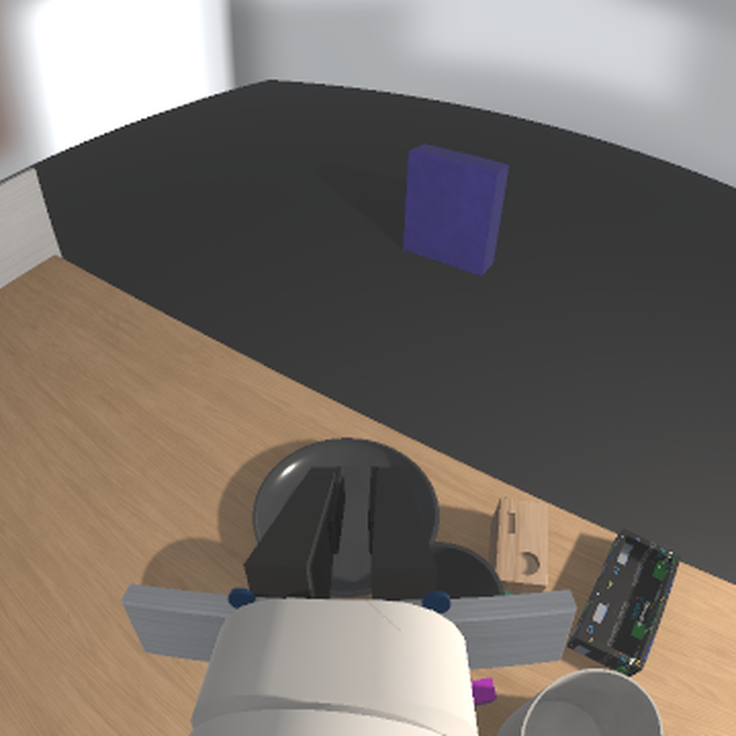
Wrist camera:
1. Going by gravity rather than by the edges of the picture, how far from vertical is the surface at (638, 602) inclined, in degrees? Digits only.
89
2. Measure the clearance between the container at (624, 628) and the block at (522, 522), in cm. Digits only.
4.3
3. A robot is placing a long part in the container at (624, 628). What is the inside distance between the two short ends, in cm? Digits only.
11.0
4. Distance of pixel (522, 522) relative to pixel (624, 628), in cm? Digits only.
13.7
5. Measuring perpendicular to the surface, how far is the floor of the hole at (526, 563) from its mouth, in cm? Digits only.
0.6
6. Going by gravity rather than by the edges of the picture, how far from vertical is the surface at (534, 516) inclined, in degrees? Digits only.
90
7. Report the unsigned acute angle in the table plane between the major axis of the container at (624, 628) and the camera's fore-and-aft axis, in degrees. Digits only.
36
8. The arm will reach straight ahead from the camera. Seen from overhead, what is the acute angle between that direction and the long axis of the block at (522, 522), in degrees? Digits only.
12
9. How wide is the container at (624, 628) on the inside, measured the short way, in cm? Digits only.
5.4
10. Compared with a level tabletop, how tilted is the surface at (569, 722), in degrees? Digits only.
0
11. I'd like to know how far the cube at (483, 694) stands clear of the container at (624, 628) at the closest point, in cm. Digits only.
7.6
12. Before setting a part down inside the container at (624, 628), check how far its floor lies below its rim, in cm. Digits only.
1.9
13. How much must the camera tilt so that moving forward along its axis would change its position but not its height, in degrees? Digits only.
43
